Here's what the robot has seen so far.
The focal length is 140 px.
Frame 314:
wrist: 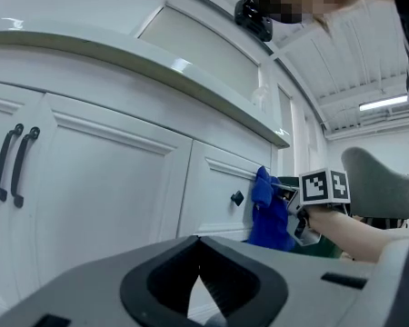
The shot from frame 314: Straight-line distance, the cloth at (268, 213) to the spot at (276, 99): 179 cm.
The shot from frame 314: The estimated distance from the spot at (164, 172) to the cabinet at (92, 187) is 12 cm.
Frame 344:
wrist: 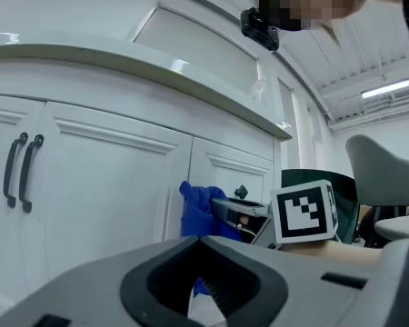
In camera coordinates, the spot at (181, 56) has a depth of 109 cm.
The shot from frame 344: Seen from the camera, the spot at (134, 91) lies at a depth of 23 cm.
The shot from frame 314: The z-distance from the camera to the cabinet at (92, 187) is 17 cm.
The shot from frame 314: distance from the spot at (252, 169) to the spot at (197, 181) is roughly 18 cm
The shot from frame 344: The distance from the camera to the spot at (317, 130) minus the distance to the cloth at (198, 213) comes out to 222 cm.
